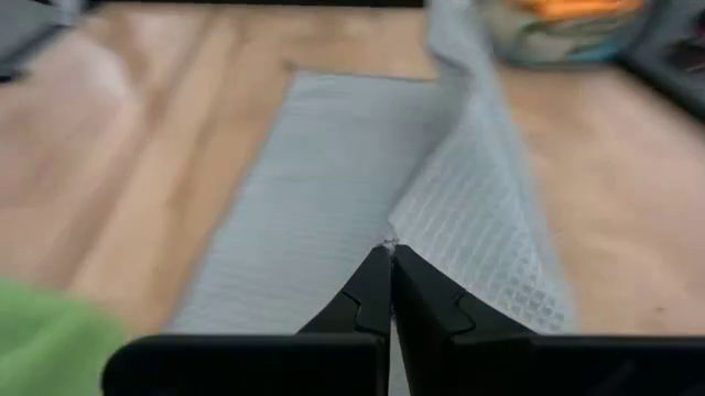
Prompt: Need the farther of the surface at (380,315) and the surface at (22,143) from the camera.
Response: surface at (22,143)

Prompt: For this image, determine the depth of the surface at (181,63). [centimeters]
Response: 40.4

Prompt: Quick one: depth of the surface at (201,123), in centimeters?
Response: 32.1

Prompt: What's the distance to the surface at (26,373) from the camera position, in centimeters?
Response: 15.0

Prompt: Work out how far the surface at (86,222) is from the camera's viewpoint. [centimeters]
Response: 23.2

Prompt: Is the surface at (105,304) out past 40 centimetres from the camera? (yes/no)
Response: no

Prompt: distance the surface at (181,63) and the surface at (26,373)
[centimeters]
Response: 34.8

